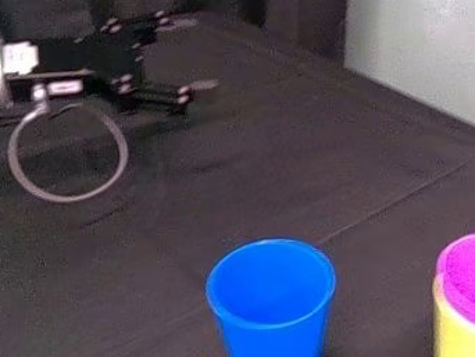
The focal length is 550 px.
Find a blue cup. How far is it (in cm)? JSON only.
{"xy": [271, 288], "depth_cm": 32.0}
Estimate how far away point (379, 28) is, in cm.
101.4
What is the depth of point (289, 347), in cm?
27.1
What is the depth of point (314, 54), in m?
0.747
